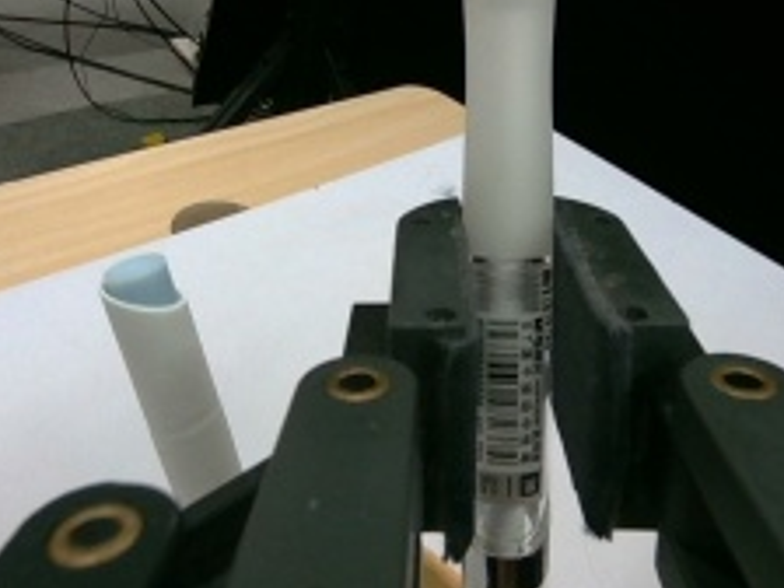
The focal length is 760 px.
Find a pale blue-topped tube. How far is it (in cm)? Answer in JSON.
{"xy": [169, 376], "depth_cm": 12.8}
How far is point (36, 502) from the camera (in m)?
0.237
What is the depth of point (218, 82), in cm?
152.5
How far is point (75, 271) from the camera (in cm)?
32.4
